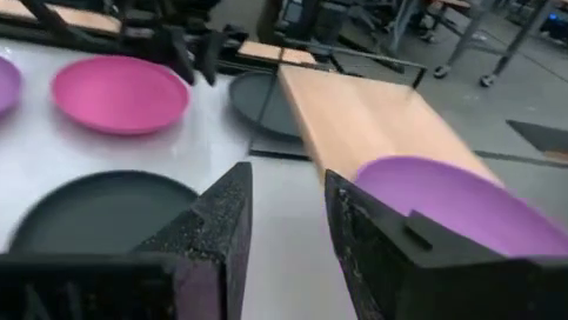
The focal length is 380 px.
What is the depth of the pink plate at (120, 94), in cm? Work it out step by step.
Actual size ≈ 18.3 cm
Edge pixels: (53, 95), (188, 95)
Size in pixels = 188 − 53 = 135 px
Depth = focal length × actual size ÷ size in pixels = 380 × 18.3 ÷ 135 = 51.5 cm
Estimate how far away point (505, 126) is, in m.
2.776
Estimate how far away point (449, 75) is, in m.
3.324
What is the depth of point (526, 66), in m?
4.171
